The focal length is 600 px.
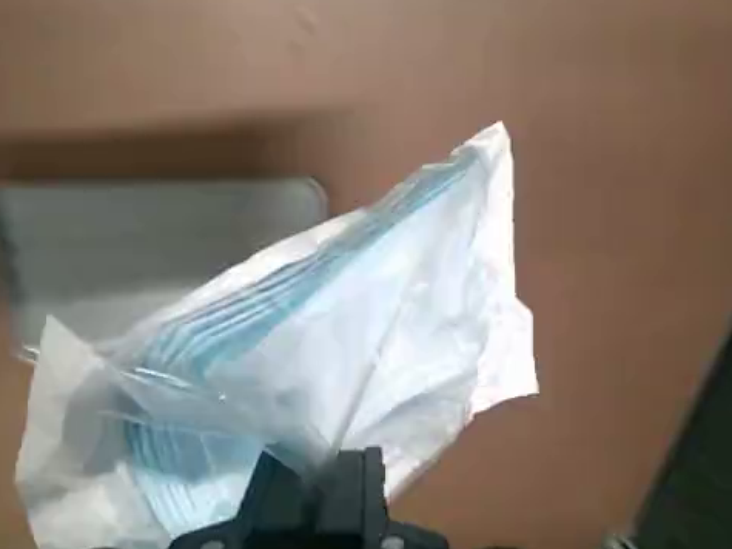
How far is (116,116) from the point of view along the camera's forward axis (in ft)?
1.315

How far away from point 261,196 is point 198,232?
0.056 m

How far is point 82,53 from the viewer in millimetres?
377

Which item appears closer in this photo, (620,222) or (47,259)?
(47,259)

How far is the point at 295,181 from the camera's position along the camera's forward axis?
1.529 ft

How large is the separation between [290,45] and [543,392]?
0.481m

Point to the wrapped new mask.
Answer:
(308, 335)

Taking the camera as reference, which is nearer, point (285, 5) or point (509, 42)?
point (285, 5)

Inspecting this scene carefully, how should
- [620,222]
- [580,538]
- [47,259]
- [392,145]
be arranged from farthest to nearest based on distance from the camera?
[580,538], [620,222], [392,145], [47,259]

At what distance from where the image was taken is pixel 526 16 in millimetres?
469

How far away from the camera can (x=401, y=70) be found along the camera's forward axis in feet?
1.493

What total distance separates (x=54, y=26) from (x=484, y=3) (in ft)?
0.977

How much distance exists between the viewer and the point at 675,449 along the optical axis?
33.89 inches

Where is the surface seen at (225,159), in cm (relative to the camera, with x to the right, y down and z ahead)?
(-10.3, -8.4, 44.1)

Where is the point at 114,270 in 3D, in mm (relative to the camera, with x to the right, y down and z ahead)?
(-190, -3, 448)

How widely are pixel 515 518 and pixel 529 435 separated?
15.9 centimetres

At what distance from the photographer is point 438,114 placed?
1.584 ft

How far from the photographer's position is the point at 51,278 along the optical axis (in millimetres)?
434
